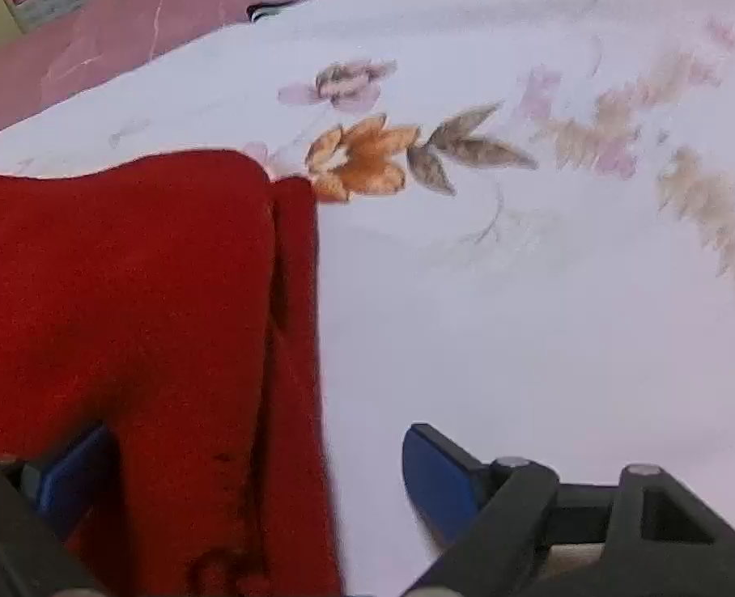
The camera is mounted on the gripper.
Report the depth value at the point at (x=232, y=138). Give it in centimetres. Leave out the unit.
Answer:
28.6
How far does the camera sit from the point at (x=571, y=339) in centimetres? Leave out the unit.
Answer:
17.1
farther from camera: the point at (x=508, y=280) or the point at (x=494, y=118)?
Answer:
point at (x=494, y=118)
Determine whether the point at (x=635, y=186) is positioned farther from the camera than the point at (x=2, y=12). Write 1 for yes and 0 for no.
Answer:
0
